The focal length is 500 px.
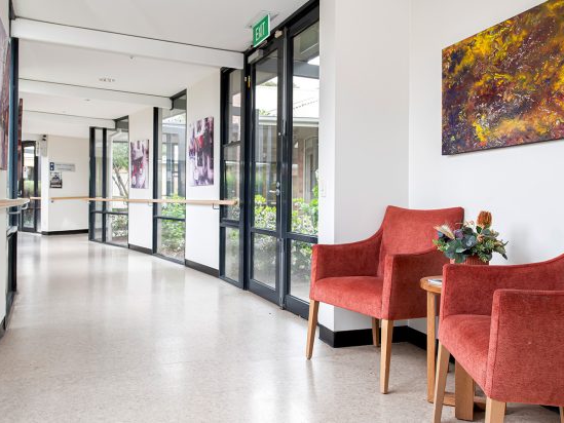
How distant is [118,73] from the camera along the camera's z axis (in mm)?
6619

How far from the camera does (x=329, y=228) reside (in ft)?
12.1

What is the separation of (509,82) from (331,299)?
1.65 meters

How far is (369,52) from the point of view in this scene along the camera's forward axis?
3.71 metres

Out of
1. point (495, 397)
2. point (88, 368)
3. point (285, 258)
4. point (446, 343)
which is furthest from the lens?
point (285, 258)

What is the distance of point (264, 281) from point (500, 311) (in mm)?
3806

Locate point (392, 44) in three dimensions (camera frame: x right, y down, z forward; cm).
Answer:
(84, -126, 376)

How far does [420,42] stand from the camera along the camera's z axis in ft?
12.1

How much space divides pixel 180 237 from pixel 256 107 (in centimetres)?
324

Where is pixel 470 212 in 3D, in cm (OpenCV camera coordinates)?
(120, 0, 317)

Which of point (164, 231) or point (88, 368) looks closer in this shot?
point (88, 368)

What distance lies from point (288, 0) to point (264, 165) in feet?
5.56

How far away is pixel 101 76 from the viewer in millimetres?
6805

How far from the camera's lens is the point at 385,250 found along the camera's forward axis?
11.4ft

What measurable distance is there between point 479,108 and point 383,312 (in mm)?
1377

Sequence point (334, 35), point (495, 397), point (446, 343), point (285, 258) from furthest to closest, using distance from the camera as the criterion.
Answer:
point (285, 258) > point (334, 35) > point (446, 343) > point (495, 397)

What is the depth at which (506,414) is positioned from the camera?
244 cm

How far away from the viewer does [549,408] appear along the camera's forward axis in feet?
8.29

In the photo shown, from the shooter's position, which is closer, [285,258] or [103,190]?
[285,258]

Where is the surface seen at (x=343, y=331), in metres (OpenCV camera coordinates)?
(0.44, 0.86, 3.57)

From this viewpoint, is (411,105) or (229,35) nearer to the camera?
(411,105)

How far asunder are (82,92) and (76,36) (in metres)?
2.73

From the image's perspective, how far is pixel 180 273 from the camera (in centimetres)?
680
